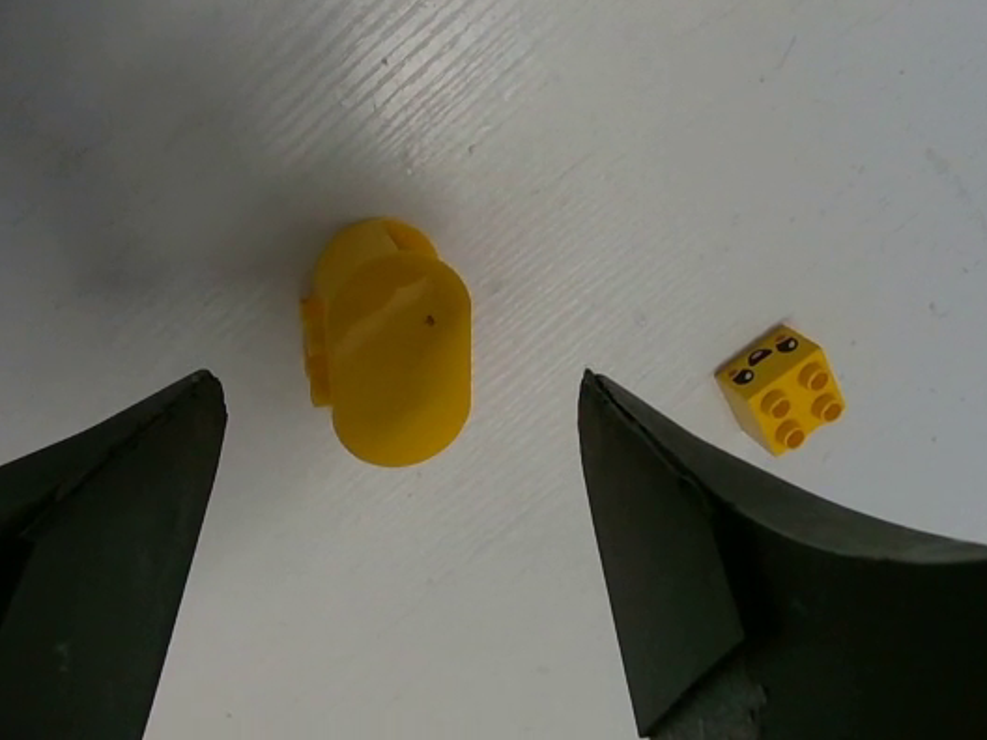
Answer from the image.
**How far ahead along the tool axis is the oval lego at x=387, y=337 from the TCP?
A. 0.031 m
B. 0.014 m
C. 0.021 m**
A.

